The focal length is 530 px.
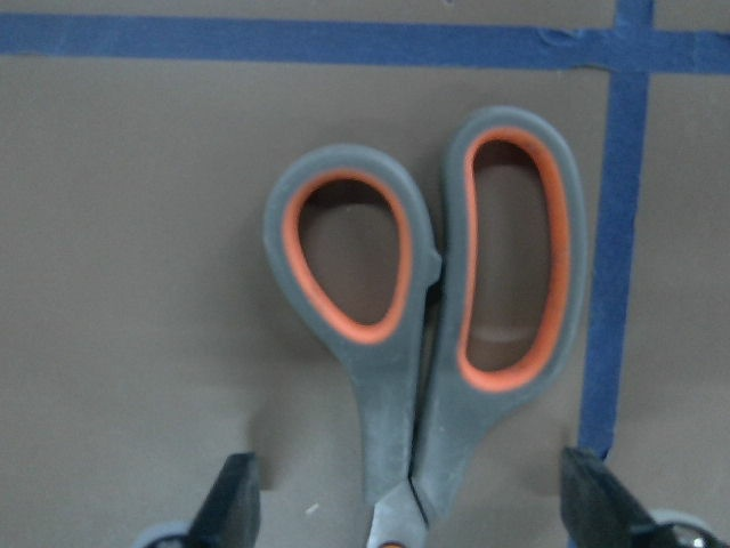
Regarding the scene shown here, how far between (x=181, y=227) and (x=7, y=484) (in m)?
0.092

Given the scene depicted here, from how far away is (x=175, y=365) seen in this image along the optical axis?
144mm

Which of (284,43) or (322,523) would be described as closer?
(284,43)

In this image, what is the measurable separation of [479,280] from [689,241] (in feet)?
0.179

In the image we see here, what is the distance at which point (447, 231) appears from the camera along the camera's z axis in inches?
5.32

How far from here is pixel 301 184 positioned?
13.5cm

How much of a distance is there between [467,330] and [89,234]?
0.102 metres

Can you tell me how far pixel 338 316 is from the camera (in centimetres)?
13.9

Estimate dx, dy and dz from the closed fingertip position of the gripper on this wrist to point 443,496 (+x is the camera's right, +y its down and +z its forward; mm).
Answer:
(9, 3, -13)

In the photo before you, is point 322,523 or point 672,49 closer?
point 672,49

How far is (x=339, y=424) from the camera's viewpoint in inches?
5.76

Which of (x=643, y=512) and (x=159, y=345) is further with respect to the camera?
(x=159, y=345)

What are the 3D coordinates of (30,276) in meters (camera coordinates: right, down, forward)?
(-0.090, 0.000, 0.141)

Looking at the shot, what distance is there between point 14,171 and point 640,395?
0.176 m

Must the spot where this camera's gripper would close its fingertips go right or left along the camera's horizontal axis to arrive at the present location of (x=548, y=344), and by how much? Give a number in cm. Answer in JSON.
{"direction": "right", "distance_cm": 3.6}

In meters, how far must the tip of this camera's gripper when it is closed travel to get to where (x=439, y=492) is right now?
0.016

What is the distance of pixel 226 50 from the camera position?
0.131 meters

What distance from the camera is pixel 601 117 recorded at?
0.132m

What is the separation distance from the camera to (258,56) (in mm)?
131

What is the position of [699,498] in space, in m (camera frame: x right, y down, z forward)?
(0.093, 0.062, 0.147)

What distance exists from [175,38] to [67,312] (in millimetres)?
77

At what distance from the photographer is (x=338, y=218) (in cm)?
13.7

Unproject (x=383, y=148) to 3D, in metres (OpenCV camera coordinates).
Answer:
(0.004, -0.032, 0.134)
